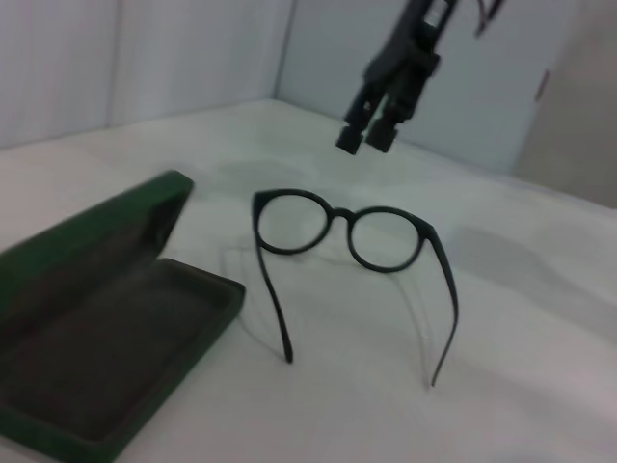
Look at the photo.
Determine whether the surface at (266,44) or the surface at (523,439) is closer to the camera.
The surface at (523,439) is the nearer one.
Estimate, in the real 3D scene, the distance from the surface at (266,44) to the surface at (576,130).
Best guess: 46.6 cm.
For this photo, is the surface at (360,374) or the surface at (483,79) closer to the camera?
The surface at (360,374) is the nearer one.
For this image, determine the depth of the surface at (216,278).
38.2 cm from the camera.
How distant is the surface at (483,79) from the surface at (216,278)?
The distance is about 60.9 cm.
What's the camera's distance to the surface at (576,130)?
Roughly 83.6 cm from the viewpoint.
